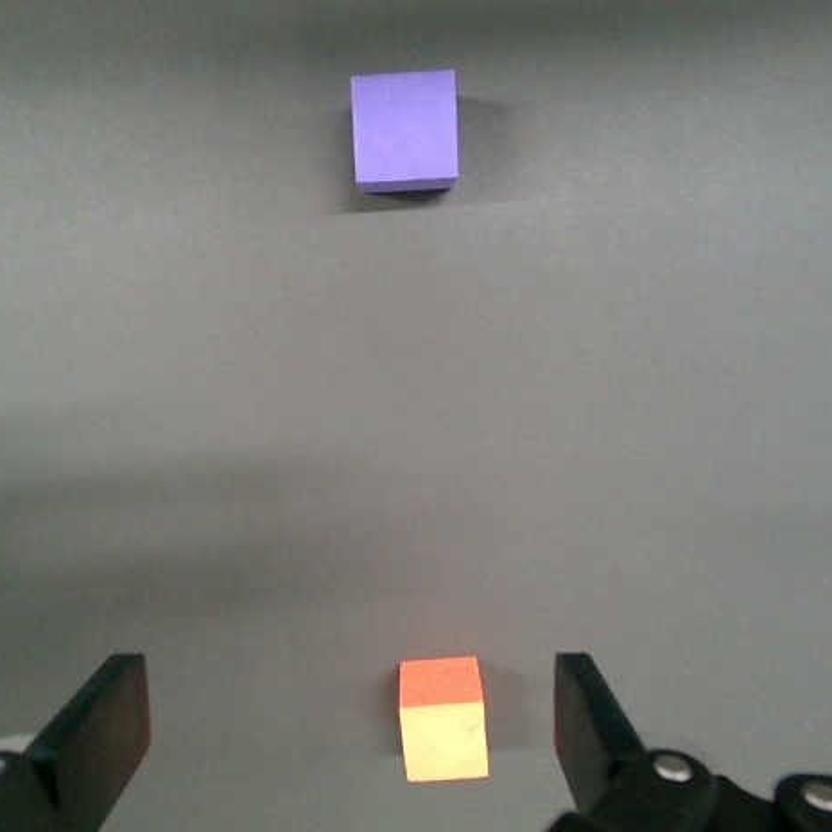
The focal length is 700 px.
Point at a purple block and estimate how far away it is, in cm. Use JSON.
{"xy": [404, 112], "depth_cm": 41.0}
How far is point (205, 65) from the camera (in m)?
0.455
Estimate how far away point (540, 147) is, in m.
0.460
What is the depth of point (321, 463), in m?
0.515
